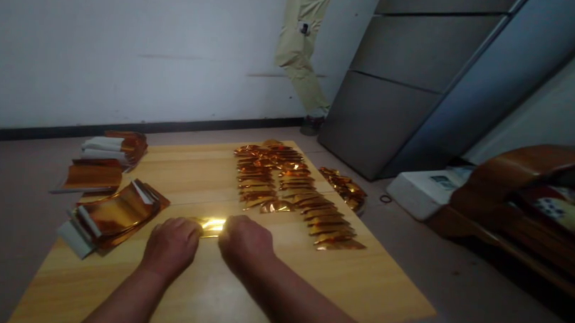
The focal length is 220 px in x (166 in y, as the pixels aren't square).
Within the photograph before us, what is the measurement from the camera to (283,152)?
70.5 cm

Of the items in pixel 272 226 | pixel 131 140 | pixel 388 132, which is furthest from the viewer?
pixel 388 132

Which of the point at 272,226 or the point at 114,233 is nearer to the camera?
the point at 114,233

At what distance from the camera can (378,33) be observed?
1.20 metres

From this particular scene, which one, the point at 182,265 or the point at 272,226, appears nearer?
the point at 182,265

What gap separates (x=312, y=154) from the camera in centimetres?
166.0

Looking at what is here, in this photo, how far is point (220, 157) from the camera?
2.126ft

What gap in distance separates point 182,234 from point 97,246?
14.5cm

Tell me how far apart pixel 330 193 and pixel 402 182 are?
85.9cm

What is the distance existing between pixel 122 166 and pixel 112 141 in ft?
0.28

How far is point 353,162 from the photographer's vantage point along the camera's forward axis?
1.61 m

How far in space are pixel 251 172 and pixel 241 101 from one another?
1.26 m

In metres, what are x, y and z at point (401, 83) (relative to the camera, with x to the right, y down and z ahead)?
(0.551, -0.519, 1.199)

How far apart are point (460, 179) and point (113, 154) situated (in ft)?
5.12

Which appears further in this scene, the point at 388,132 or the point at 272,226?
the point at 388,132

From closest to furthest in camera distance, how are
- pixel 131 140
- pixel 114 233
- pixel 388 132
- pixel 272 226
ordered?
pixel 114 233, pixel 272 226, pixel 131 140, pixel 388 132

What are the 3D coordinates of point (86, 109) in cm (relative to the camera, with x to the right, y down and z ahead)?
(-130.8, -44.3, 119.8)

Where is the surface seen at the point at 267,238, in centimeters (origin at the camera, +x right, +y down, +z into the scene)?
(-3.7, 17.2, 40.2)

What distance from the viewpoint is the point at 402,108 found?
1.24 meters

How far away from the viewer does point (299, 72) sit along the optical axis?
5.263 ft

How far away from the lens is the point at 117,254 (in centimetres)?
35.7

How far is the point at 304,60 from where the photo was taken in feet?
5.02

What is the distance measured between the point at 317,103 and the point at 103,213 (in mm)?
1843
